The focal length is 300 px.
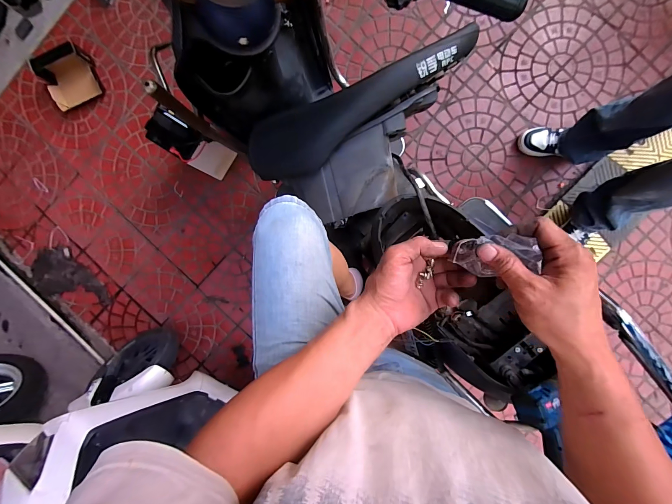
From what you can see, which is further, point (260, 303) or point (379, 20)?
point (379, 20)

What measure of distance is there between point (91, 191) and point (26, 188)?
0.30m

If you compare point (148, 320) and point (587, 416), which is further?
point (148, 320)

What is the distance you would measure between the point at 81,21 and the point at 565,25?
2.05m

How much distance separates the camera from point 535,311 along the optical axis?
288 mm

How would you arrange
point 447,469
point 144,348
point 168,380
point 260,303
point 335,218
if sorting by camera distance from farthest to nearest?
point 144,348 > point 168,380 > point 335,218 > point 260,303 > point 447,469

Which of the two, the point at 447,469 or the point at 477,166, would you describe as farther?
the point at 477,166

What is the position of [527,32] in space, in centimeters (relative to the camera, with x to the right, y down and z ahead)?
(77.9, -89.3, 124.4)

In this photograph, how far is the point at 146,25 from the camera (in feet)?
4.39

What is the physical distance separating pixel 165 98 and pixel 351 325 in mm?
520

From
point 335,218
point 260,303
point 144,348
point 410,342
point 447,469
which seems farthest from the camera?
point 144,348

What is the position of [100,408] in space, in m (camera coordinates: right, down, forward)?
(-0.668, 0.444, 0.853)

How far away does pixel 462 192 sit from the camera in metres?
1.28

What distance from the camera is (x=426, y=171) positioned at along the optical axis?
50.87 inches

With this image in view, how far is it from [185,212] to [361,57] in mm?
1015

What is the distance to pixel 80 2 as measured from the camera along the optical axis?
1.31 metres

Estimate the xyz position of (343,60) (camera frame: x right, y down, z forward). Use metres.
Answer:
(0.030, -0.806, 1.281)

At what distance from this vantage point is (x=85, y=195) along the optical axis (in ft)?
4.49

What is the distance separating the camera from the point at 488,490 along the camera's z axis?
0.25 m

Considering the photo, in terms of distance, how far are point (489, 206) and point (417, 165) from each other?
47.7cm

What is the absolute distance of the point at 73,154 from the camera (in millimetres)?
1330

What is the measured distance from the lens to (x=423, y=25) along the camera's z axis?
128.2 cm

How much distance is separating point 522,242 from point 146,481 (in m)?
0.40
